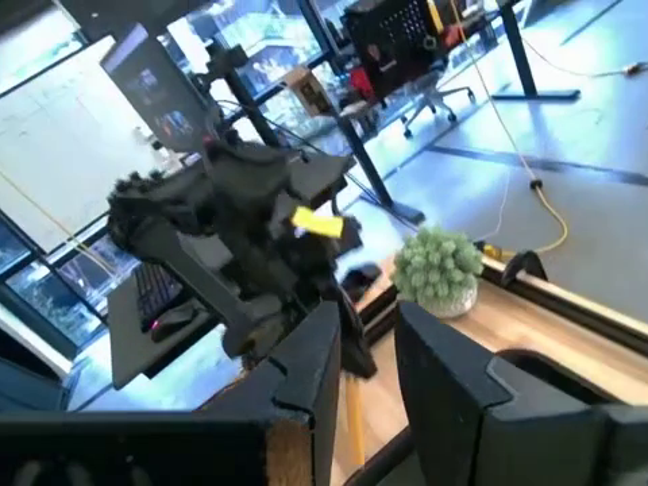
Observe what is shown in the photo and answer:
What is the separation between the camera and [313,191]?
3.658 ft

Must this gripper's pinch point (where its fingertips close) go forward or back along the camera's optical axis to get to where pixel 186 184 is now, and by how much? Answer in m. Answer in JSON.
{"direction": "forward", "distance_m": 0.339}

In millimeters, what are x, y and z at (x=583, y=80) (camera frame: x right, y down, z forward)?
(1855, -1162, 3073)

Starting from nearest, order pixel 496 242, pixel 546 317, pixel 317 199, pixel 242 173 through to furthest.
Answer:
pixel 242 173 < pixel 546 317 < pixel 317 199 < pixel 496 242

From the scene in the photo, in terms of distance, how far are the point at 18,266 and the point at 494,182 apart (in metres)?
3.315

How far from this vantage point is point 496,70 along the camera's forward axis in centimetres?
396.9

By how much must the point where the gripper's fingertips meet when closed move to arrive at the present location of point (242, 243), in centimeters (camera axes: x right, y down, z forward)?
(-8.8, -1.8, 30.3)

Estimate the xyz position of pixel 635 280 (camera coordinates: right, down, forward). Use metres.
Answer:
(1.163, 0.139, 1.605)

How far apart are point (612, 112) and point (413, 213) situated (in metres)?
1.311

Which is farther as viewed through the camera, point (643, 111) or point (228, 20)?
point (228, 20)

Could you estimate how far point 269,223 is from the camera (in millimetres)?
407

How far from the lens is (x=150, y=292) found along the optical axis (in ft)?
3.943

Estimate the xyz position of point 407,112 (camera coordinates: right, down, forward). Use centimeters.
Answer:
(77.6, -121.5, 406.5)

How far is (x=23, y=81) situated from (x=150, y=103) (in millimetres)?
1968

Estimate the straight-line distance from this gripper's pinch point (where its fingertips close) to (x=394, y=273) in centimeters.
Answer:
62.8

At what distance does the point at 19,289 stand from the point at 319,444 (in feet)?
12.631

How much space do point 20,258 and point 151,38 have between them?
9.238 feet

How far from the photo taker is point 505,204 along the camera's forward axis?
7.852ft

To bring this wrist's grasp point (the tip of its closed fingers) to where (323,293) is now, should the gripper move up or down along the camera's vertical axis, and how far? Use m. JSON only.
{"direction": "down", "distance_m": 0.027}

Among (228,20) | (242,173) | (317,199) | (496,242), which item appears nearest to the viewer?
(242,173)

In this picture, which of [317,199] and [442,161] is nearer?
[317,199]

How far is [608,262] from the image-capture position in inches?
68.10

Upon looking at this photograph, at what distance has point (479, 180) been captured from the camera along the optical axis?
2.722 metres

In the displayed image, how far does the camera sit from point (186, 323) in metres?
1.028

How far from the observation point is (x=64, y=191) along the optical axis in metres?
2.770

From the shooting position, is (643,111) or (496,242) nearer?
(496,242)

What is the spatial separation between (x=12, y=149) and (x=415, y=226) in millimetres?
2471
